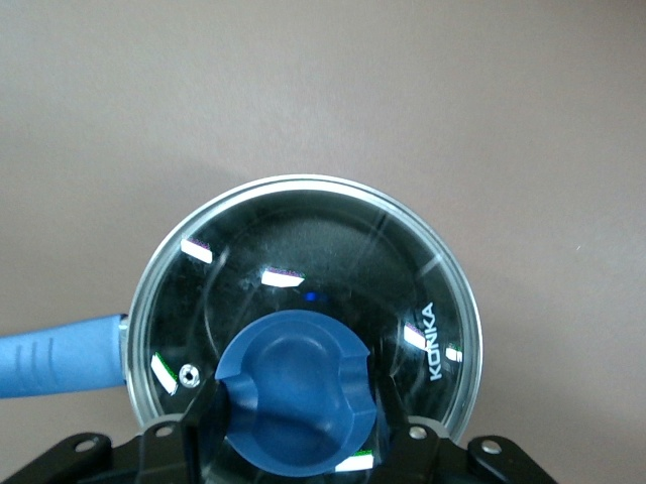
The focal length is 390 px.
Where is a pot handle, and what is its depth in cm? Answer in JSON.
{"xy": [75, 357], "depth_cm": 19.9}
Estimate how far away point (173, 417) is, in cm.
12.1
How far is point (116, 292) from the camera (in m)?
0.282
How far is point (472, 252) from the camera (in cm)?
28.2
